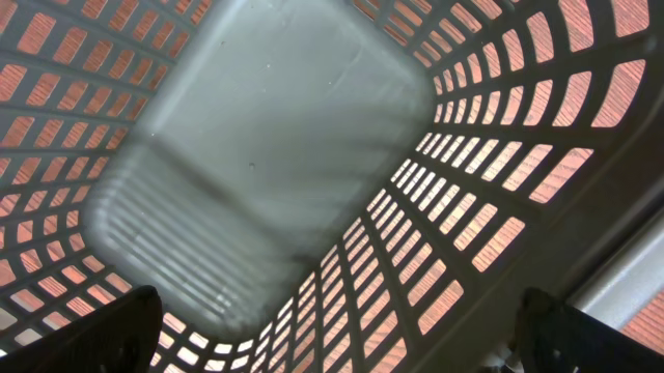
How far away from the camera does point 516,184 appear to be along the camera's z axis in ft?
0.51

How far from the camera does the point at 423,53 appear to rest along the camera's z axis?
0.29 m

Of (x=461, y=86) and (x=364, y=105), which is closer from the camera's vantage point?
(x=461, y=86)

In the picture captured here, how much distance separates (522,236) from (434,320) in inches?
1.97

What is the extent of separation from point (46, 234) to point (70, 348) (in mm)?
331

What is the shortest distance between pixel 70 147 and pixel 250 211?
16.6 cm

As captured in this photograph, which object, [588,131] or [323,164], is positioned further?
[323,164]

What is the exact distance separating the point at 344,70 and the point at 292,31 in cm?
6.4

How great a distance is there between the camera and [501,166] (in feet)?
0.57

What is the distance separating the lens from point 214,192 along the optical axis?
1.162ft

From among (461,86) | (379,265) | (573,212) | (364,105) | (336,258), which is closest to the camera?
(573,212)

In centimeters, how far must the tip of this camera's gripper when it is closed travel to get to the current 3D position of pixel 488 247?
8.2

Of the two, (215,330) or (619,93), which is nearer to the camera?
(619,93)

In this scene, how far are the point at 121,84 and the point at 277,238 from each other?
202 mm

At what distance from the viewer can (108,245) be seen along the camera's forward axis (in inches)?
14.23

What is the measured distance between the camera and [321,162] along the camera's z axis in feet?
1.14

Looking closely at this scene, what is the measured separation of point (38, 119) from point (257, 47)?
0.618 feet

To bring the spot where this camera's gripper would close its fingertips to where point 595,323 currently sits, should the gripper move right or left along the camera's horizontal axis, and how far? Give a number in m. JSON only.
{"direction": "right", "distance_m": 0.057}

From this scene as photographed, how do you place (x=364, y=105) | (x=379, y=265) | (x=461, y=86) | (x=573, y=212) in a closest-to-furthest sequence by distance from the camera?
(x=573, y=212)
(x=379, y=265)
(x=461, y=86)
(x=364, y=105)

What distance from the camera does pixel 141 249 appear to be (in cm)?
36.4

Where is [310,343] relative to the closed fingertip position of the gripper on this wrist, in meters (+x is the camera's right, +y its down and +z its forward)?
(-0.015, 0.079, 0.147)

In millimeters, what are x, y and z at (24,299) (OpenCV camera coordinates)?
(-257, 94, 278)

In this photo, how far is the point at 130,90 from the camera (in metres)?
0.30

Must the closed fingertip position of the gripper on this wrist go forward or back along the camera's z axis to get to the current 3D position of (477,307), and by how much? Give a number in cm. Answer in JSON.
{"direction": "forward", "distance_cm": 3.0}

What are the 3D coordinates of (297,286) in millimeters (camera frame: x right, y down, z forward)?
(-39, 106, 360)

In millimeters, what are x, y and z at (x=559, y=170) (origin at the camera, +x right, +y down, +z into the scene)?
(91, -7, 134)

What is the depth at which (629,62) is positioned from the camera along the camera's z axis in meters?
0.13
